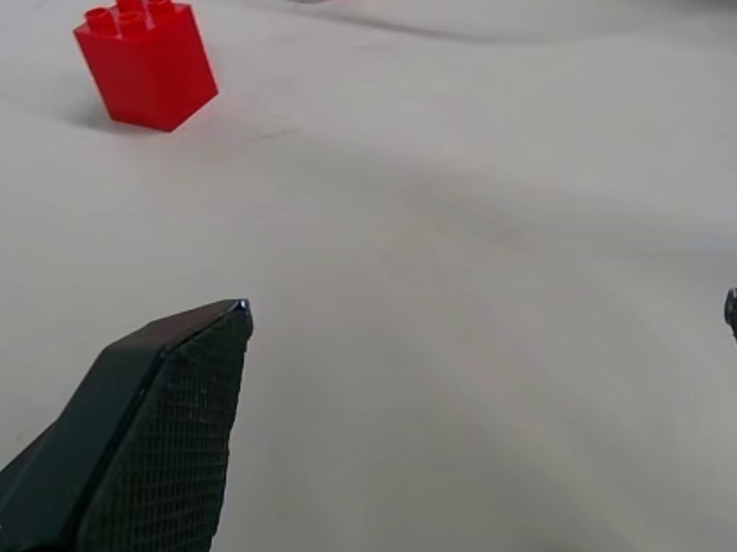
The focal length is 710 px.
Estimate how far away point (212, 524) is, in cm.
8.2
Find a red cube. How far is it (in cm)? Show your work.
Location: (141, 48)
Edge pixels: (97, 83), (200, 38)
Span in the image = sqrt((200 - 97)^2 + (83 - 38)^2) = 112 px
Physical span ≈ 4.2 cm
Distance from the camera = focal length * physical span / span in the image = 710 * 4.2 / 112 = 26.6 cm
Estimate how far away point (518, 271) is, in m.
0.195
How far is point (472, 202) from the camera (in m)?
0.218
